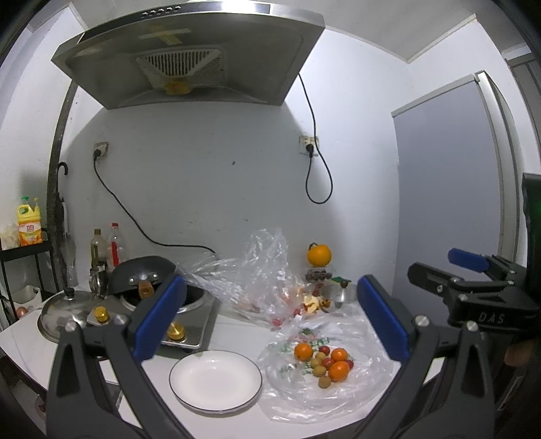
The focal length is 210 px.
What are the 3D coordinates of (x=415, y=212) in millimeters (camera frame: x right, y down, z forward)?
(578, -23, 674)

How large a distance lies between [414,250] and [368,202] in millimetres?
362

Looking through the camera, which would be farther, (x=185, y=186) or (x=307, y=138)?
(x=307, y=138)

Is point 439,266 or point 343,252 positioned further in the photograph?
point 343,252

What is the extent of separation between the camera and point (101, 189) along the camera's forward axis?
72.0 centimetres

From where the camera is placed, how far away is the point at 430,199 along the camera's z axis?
0.589m

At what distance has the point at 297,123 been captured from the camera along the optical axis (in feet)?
2.893

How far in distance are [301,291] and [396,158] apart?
0.905m

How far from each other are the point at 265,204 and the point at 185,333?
0.600m

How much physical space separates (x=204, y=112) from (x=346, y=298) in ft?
3.109

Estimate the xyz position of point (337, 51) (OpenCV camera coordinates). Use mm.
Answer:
(420, -1023, 911)

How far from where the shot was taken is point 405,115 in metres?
0.653

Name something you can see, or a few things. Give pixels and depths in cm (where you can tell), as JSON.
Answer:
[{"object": "empty white plate", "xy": [215, 381], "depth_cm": 30.6}, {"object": "black wok", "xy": [142, 277]}, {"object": "flattened clear plastic bag", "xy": [365, 392]}, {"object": "pot lid", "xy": [63, 311]}, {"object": "large orange", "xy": [319, 254], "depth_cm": 77.7}]

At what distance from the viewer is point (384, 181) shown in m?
0.973

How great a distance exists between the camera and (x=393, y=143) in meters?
0.987

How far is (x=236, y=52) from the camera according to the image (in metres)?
0.527

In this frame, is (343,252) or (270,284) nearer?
(270,284)

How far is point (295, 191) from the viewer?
886 mm
